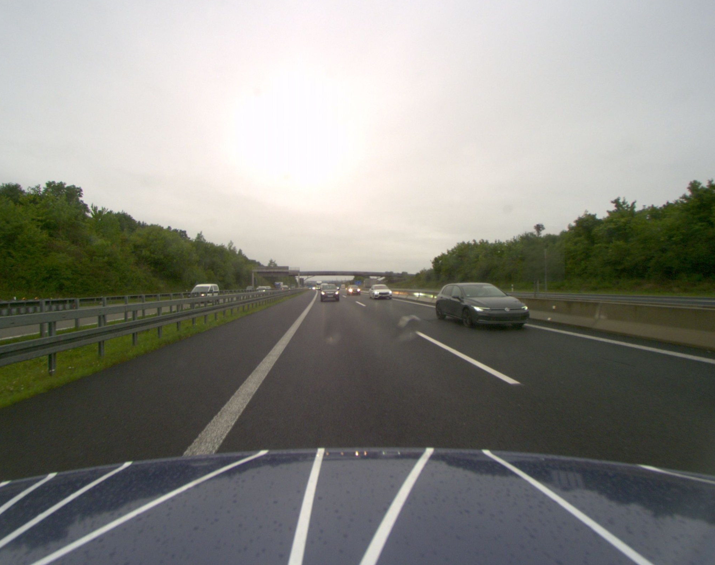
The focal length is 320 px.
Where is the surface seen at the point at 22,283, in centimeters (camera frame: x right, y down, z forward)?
(-3423, 13, 2891)

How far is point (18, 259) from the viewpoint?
30.1 metres

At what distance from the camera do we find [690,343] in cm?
754

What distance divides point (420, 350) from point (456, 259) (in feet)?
249

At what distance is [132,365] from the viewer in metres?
6.83

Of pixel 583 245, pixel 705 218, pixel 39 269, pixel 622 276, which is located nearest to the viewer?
pixel 39 269

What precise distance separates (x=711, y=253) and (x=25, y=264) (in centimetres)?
6731

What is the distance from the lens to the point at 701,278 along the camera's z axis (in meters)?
32.5

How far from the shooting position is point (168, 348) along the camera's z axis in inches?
333

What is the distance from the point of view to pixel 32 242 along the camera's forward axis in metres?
31.1

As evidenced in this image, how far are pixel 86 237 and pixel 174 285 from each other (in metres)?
15.5

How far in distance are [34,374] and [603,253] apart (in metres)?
50.9

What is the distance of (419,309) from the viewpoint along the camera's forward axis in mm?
18805

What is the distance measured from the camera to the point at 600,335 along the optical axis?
960 cm

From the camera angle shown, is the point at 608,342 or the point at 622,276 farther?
the point at 622,276

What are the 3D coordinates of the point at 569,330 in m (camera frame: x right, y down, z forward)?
(6.33, 1.47, 10.62)

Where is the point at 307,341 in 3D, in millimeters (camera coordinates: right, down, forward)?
(-1533, 1760, 9353)

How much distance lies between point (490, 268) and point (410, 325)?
57.5 metres

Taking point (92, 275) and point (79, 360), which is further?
point (92, 275)

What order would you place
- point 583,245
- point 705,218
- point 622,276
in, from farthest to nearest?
point 583,245, point 622,276, point 705,218

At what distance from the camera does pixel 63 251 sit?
112ft

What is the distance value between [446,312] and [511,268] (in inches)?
1996

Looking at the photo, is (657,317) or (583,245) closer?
(657,317)
